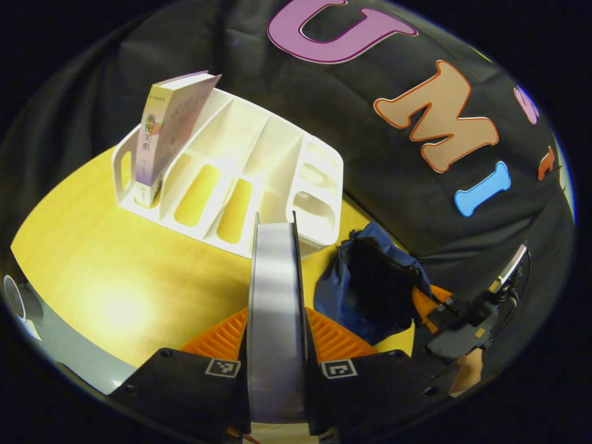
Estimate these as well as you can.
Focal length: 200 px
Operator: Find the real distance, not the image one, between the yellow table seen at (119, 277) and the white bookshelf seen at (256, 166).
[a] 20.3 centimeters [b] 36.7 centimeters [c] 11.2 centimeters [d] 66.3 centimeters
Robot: [b]
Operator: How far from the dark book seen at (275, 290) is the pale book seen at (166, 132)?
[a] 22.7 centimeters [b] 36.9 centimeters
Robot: [a]
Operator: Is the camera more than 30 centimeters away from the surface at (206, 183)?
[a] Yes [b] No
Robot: [a]
